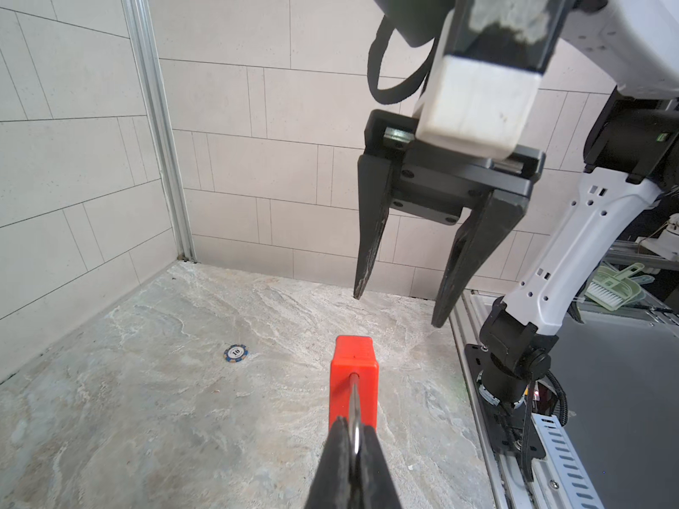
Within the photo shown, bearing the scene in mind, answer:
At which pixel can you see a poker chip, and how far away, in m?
(235, 352), 0.513 m

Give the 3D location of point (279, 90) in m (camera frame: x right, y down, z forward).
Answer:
(-0.130, -0.332, 0.641)

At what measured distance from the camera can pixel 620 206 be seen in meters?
0.306

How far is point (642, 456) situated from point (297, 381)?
520 millimetres

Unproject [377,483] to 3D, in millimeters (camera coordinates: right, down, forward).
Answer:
(9, 49, 62)

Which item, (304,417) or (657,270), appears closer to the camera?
(304,417)

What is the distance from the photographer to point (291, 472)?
1.144 ft

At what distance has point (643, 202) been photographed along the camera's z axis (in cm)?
29.9

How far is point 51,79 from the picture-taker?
492 mm

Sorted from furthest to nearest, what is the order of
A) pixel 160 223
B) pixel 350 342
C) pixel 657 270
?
pixel 657 270
pixel 160 223
pixel 350 342

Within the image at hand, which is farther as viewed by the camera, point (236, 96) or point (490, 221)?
point (236, 96)

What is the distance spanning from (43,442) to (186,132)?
2.001ft

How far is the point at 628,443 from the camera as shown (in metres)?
0.401

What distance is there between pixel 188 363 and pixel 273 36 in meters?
0.614

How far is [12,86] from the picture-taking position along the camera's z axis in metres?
0.445

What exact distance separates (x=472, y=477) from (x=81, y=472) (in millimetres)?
488

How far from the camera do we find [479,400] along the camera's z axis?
0.447m

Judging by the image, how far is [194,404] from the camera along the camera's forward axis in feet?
1.392
